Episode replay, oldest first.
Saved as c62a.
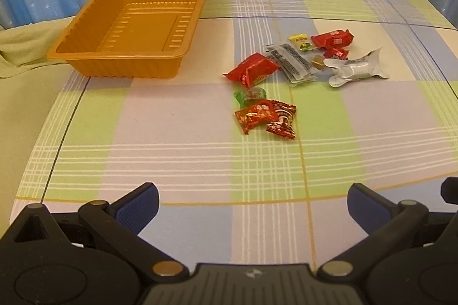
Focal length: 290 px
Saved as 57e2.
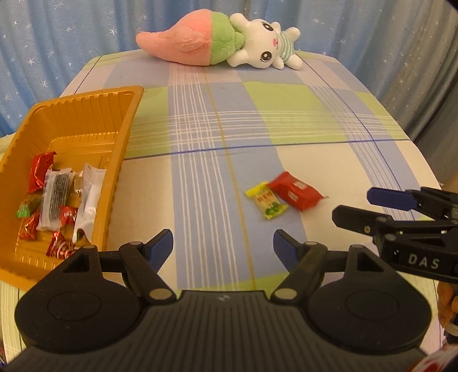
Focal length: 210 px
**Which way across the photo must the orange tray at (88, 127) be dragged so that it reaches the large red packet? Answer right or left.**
right

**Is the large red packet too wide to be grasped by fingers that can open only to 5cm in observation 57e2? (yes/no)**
no

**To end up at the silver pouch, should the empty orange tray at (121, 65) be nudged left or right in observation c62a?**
right

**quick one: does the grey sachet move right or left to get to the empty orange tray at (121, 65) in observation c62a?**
left

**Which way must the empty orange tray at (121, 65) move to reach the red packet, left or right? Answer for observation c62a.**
right

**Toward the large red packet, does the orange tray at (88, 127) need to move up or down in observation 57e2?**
down

